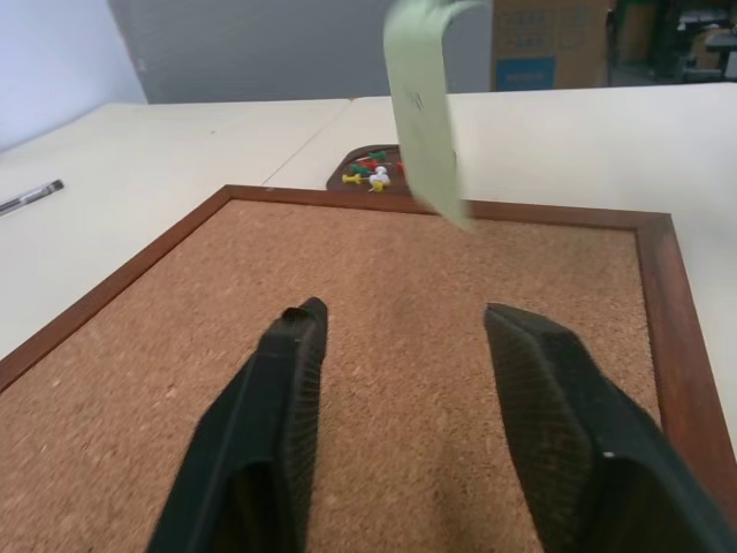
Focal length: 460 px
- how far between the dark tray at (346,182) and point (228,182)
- 4.5 inches
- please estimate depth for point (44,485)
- 6.2 inches
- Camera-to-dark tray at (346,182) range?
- 13.0 inches
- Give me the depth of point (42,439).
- 6.9 inches
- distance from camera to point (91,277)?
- 11.2 inches
